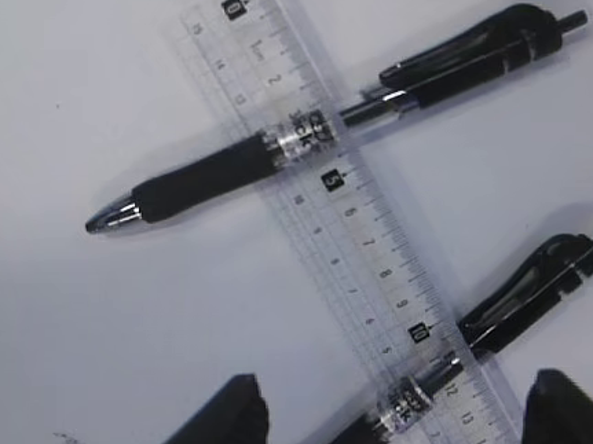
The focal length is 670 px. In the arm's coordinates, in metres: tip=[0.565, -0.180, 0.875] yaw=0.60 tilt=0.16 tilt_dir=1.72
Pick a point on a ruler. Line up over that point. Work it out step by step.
Ruler: at (355, 241)
Going straight down, the gripper lands at: (370, 271)
Offset right in the picture ~ -0.003 m
Offset up in the picture ~ 0.008 m
Picture right, in the arm's axes = (cos(yaw), sin(yaw)) = (cos(0.60), sin(0.60)) = (0.825, 0.565)
Picture up, in the arm's axes = (-sin(yaw), cos(yaw)) = (-0.565, 0.825)
Move = offset right * picture right + offset up * picture up = -0.003 * (0.825, 0.565) + 0.008 * (-0.565, 0.825) = (-0.007, 0.005) m
Target = tip + move = (0.565, -0.180) + (-0.007, 0.005) = (0.558, -0.175) m
Length of the move = sqrt((-0.007)**2 + 0.005**2) = 0.009 m
Lined up to begin with (within 0.02 m)? 0.009 < 0.02, so yes
